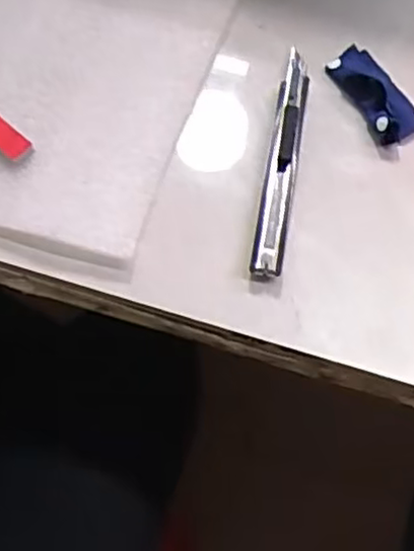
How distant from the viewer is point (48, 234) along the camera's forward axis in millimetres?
338

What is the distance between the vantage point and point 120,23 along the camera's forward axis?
0.409 m

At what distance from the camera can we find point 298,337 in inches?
12.93

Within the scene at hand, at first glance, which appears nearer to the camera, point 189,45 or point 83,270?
point 83,270

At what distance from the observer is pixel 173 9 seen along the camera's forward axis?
16.38 inches

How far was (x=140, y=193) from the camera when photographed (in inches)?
14.16

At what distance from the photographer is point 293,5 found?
16.81 inches

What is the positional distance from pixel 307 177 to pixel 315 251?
43 millimetres

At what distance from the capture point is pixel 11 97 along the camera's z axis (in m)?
0.375

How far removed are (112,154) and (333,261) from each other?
0.411ft

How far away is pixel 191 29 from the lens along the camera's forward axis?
410 millimetres

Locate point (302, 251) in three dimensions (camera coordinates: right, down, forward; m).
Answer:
(0.047, -0.012, 0.352)

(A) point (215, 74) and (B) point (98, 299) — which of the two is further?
(A) point (215, 74)

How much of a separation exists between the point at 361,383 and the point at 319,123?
143 mm

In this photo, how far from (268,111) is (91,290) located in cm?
13.5

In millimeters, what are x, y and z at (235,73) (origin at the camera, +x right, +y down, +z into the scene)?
(16, -113, 396)

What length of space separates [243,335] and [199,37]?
0.595 ft

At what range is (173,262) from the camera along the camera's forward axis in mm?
344

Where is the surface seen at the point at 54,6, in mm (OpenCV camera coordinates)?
(-88, -156, 412)

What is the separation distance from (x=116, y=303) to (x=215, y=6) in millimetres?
192
